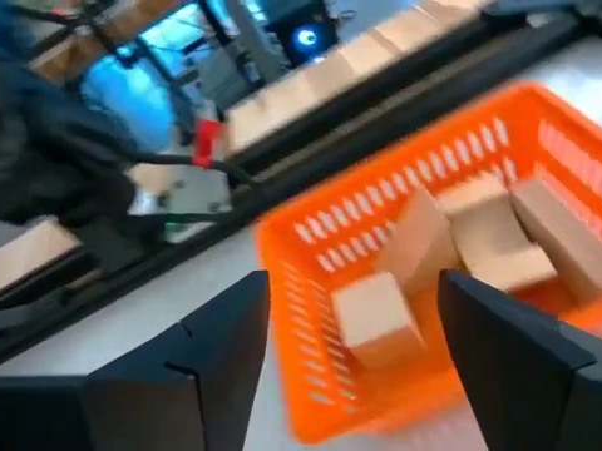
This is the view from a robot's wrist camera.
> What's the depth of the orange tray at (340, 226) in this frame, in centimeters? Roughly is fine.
25 cm
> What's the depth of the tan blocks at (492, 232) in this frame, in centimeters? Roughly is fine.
21 cm
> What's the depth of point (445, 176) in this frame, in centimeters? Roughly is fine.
24 cm
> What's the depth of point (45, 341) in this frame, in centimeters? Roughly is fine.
37 cm
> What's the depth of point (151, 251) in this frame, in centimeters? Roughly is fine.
33 cm
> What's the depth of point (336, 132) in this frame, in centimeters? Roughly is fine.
38 cm
